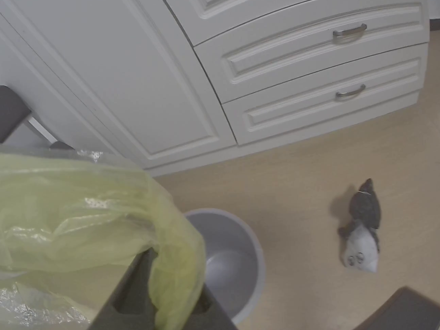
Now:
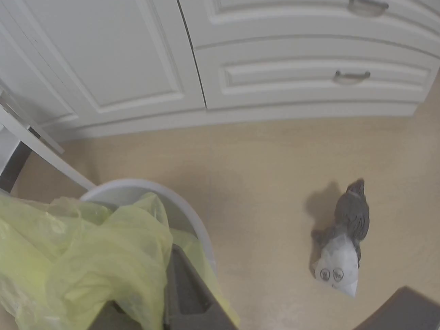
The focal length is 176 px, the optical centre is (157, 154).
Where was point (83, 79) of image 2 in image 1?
[136, 135]
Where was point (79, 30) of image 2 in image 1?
[132, 100]
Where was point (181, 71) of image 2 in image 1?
[214, 121]
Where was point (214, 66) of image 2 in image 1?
[239, 113]
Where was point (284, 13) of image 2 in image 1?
[284, 64]
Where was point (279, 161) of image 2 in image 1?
[303, 177]
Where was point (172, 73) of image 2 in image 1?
[207, 123]
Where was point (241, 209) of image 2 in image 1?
[278, 221]
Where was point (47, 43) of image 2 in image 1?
[105, 110]
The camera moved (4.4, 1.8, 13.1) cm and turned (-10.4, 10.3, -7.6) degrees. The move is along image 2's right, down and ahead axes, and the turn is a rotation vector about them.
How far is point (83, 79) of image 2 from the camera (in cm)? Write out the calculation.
Match in image 1: (136, 135)
Lens distortion: too large to triangulate
Estimated depth ≈ 47.4 cm
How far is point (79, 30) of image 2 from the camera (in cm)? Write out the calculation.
Match in image 1: (132, 100)
Lens distortion: too large to triangulate
Estimated depth ≈ 34.4 cm
